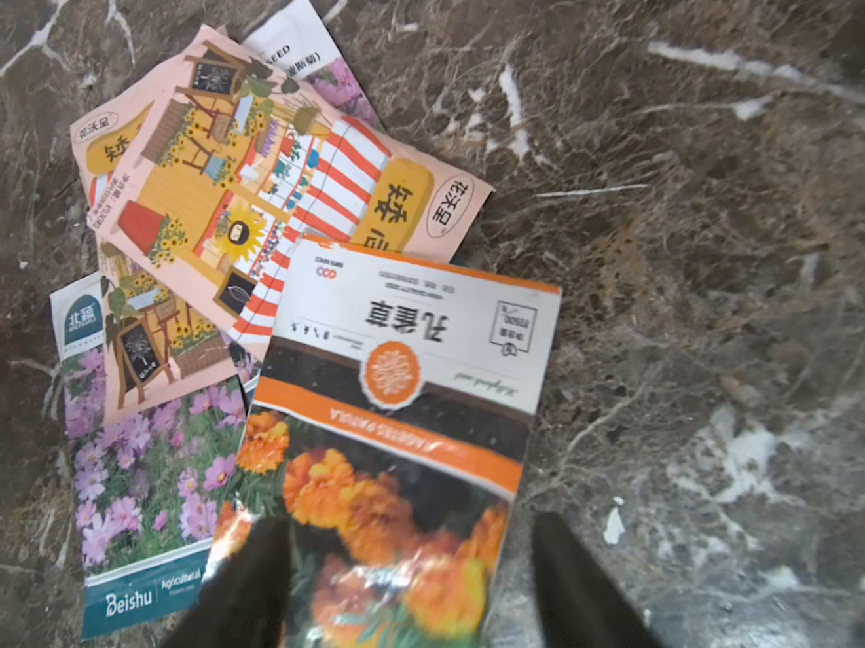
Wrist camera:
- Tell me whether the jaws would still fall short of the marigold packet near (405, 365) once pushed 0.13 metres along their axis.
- no
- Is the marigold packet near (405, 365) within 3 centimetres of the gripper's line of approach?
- yes
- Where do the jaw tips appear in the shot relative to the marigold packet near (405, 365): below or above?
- below
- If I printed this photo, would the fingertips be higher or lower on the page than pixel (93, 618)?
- higher
